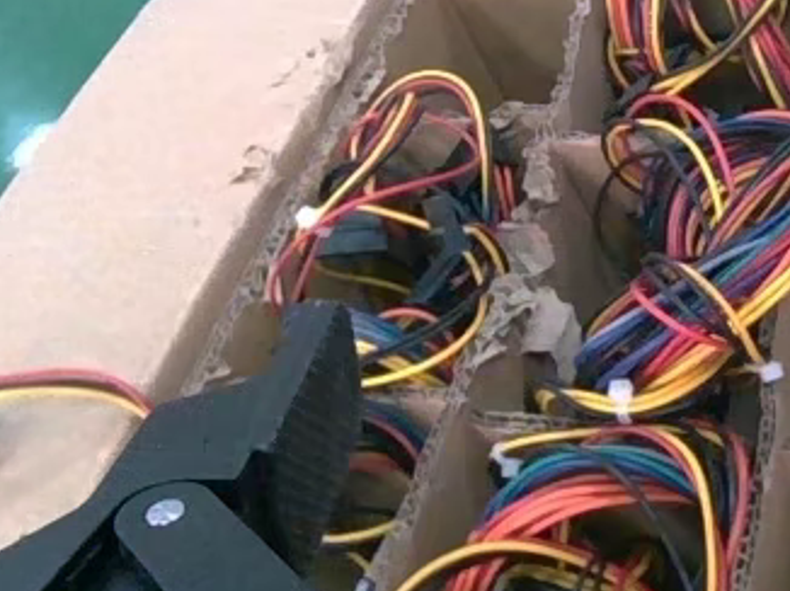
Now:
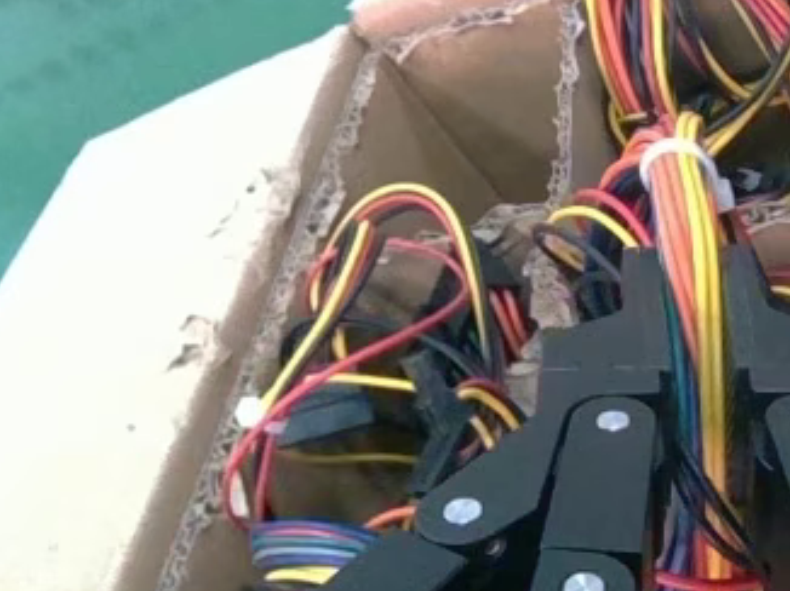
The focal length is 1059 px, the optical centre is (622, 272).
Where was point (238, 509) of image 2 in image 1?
[274, 297]
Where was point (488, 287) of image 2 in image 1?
[494, 161]
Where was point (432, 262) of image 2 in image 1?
[452, 136]
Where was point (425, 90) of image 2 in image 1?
out of view
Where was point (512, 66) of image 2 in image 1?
out of view
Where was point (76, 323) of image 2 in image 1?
[148, 137]
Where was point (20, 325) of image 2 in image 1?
[96, 132]
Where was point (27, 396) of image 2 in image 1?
[104, 188]
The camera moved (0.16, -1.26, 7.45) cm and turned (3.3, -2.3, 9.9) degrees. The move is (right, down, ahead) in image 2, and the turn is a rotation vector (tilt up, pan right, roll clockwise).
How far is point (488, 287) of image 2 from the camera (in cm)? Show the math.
In image 1: (494, 161)
Lens distortion: small
With the camera's turn undone = (494, 161) rotated by (-3.3, 2.3, -9.9) degrees = (525, 242)
Shift in y = 242 - 287 = -45 px
Pixels from centre = 242 - 272 = -30 px
Depth = (focal length × move down - pixels from centre × move ahead) / shift = (1059 × (-1.26) - (-30) × 7.45) / (-45) = (-1334.34 - (-223.5)) / (-45) = -1110.84 / (-45) = 24.7 cm
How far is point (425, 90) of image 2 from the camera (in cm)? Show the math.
In image 1: out of view, so can't triangulate
Estimated depth ≈ 33.2 cm
